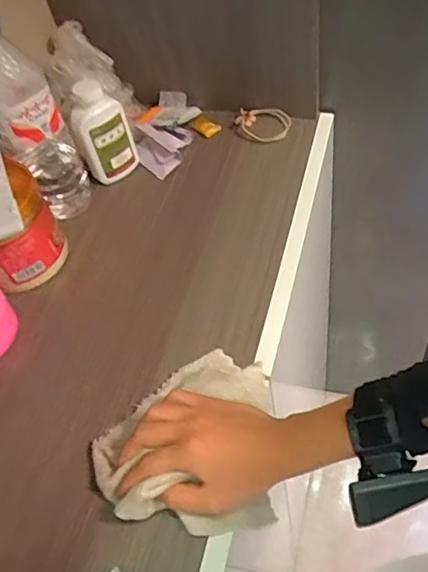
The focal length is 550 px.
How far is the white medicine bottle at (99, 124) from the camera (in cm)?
63.7
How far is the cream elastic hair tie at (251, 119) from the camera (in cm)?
72.7
